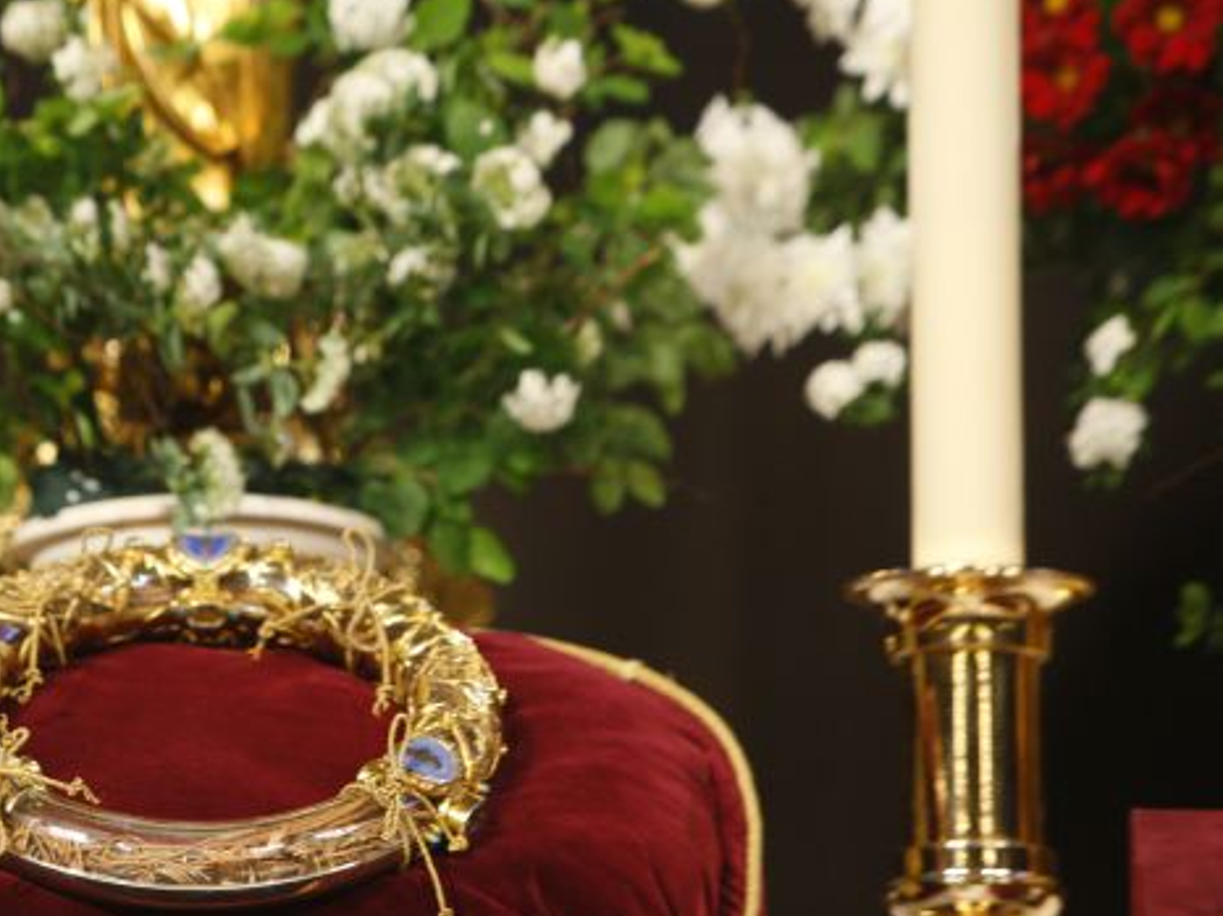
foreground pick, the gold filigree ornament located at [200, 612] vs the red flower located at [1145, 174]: gold filigree ornament
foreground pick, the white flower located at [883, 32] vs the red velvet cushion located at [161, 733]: red velvet cushion
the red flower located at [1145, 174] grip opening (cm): 6.1
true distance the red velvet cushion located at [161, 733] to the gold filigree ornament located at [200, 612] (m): 0.090
